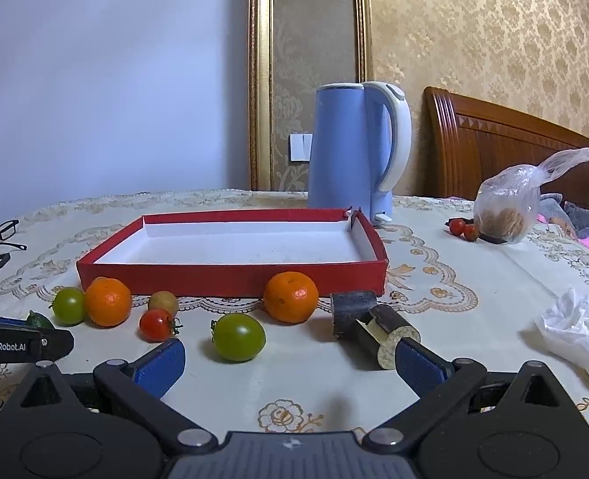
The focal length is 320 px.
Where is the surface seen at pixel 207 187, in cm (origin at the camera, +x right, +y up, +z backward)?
(-30.4, 18.3, -111.0)

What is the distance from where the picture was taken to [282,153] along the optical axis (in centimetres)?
102.7

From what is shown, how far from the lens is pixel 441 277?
332 mm

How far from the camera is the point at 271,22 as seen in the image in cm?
88.1

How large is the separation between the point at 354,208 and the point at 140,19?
106.5cm

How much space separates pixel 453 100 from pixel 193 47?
0.950 meters

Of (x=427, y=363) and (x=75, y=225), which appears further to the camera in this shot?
(x=75, y=225)

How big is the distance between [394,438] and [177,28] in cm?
124.9

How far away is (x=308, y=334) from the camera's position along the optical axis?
23.9 centimetres

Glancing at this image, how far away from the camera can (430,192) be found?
112.0cm

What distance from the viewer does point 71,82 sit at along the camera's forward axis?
906mm

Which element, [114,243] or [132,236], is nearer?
[114,243]

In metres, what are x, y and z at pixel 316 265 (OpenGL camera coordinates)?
(0.018, -0.022, -0.279)

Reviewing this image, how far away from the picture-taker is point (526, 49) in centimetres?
105.1

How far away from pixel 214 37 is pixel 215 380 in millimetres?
1125

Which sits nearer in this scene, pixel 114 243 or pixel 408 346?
pixel 408 346

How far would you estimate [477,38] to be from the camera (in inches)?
40.25

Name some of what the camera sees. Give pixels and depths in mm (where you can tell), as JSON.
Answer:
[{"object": "green tomato", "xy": [239, 337], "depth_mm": 200}, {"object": "crumpled tissue", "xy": [583, 339]}]
